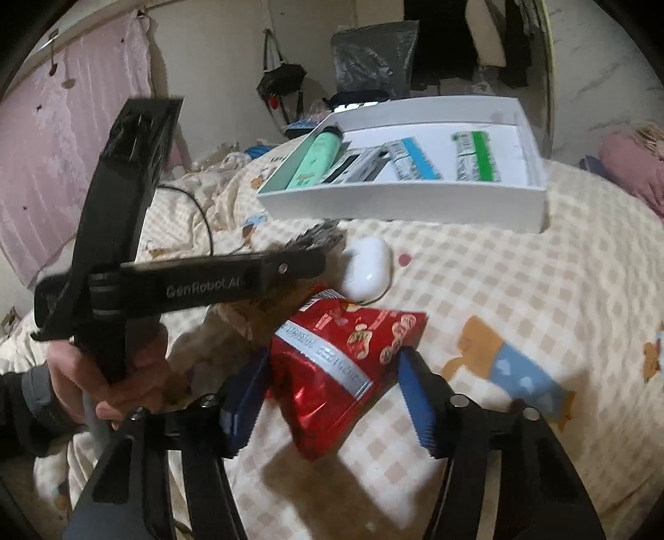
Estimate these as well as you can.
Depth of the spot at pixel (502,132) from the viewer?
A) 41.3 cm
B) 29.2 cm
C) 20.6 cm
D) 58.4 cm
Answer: C
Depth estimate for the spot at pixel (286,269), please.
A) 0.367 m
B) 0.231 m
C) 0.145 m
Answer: C
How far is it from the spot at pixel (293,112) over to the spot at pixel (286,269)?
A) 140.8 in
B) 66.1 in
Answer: B
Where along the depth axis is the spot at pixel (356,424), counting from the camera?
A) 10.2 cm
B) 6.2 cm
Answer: A
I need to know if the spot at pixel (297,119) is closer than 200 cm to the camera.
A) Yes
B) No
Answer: A
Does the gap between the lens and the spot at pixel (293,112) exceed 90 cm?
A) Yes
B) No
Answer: A
